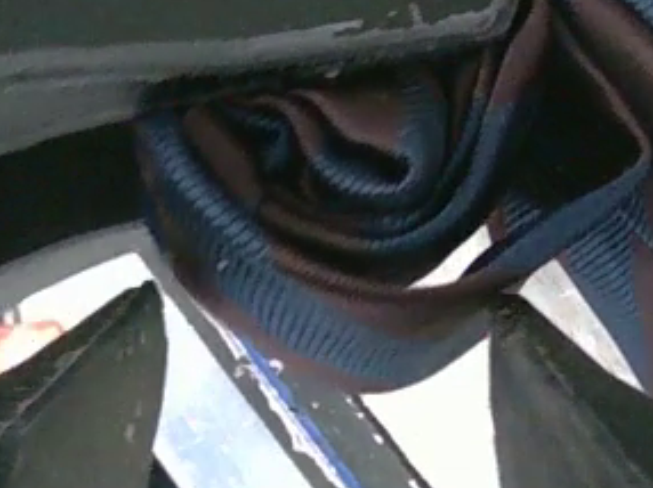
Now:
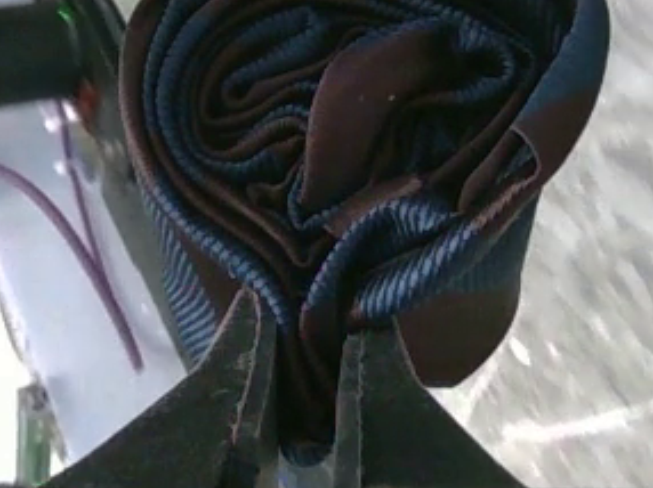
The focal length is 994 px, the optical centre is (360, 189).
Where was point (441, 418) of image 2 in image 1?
on the gripper
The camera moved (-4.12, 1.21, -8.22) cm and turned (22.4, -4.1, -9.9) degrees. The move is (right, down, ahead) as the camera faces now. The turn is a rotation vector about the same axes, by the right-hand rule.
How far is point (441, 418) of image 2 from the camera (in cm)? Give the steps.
Same point in image 1: it moves with the camera, so can't triangulate
Depth ~ 9.4 cm
